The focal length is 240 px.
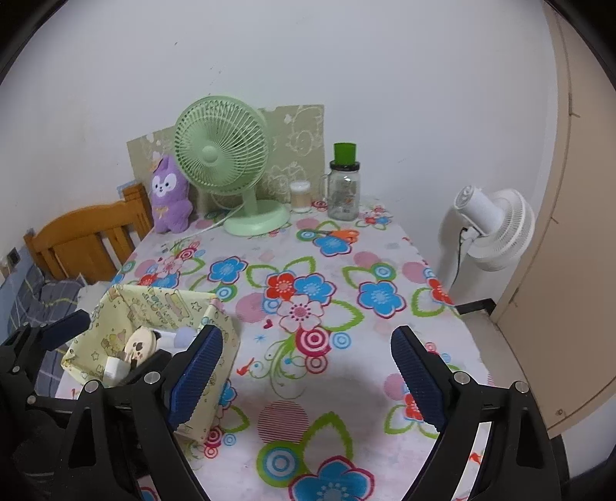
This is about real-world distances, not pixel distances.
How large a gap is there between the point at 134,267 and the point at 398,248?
618mm

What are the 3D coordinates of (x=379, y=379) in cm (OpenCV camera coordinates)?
(9.1, 14.3, 25.9)

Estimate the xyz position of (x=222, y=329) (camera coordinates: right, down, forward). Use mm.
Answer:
(-96, 76, 255)

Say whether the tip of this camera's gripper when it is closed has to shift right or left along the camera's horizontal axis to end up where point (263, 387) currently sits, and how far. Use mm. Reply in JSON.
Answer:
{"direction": "left", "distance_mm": 53}

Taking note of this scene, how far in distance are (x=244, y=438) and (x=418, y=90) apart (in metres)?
0.84

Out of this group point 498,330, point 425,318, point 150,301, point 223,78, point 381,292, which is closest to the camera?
point 150,301

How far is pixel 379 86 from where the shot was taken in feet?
1.60

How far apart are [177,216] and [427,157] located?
753mm

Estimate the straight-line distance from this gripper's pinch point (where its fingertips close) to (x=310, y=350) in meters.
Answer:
0.19

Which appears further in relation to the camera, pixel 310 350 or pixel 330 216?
pixel 330 216

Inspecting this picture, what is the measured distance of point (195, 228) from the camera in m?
0.60

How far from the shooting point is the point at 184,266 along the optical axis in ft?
1.52

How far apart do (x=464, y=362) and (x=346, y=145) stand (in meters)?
0.48

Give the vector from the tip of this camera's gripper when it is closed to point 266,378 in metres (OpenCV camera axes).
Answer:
(-0.050, 0.107, 0.142)

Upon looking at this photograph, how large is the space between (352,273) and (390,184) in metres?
0.40

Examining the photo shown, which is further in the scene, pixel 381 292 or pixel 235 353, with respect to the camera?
pixel 381 292

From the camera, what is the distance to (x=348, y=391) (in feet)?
0.83

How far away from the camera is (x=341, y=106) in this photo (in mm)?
526

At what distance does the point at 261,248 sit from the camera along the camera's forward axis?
49.9 centimetres

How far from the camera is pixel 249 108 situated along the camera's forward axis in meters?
0.35

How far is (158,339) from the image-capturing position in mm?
285

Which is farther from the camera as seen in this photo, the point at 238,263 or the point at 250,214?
the point at 250,214

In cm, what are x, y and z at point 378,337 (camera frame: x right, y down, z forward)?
(10.1, 10.3, 31.0)

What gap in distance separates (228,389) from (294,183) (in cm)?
51.3

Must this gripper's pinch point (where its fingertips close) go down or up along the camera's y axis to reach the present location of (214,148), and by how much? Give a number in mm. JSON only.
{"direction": "up", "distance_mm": 249}

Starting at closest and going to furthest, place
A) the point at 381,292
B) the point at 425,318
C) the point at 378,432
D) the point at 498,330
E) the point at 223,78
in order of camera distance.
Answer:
the point at 378,432 → the point at 425,318 → the point at 381,292 → the point at 223,78 → the point at 498,330

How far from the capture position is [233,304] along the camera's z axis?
375mm
